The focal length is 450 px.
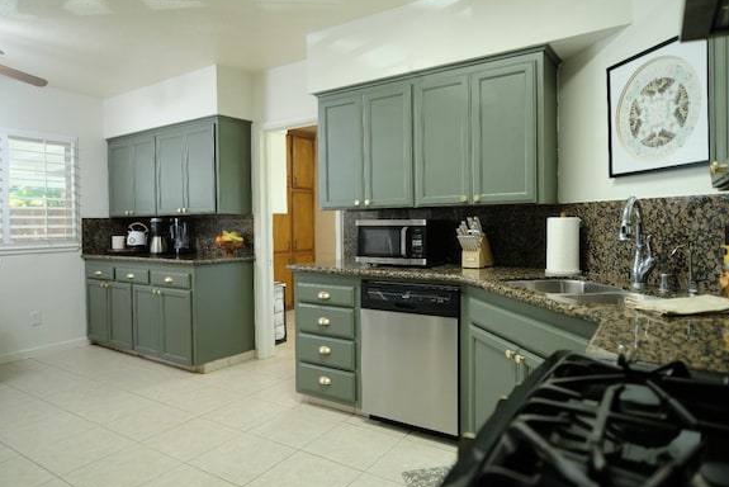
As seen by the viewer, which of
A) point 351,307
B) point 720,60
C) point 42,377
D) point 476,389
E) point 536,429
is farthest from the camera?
point 42,377

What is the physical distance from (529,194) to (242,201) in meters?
2.60

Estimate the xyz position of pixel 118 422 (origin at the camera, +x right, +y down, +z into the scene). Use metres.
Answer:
(-1.56, 1.13, 2.84)

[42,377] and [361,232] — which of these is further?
[42,377]

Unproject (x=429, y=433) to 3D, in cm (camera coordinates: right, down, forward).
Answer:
(38, 112, 265)

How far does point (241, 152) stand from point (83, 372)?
234cm

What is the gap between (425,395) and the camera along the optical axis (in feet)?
8.39

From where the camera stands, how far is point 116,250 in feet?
15.6

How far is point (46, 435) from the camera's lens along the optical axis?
2.67 m

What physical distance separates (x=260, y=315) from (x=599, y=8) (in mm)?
3424

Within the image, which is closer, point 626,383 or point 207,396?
point 626,383

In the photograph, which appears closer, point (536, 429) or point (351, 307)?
point (536, 429)

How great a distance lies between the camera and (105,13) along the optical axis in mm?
2890

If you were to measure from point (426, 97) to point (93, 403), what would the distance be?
3100mm

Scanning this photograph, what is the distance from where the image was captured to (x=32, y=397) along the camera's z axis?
10.7ft

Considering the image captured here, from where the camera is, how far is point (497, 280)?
2255 millimetres

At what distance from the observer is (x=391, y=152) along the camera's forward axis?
9.68ft

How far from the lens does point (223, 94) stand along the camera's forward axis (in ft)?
12.8

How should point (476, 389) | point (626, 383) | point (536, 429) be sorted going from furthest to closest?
point (476, 389) > point (626, 383) > point (536, 429)

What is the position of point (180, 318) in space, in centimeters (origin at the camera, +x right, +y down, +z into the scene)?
(-156, 64, 380)

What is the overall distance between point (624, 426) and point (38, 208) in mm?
5163

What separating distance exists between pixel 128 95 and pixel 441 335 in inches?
163

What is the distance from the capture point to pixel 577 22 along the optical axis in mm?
2308
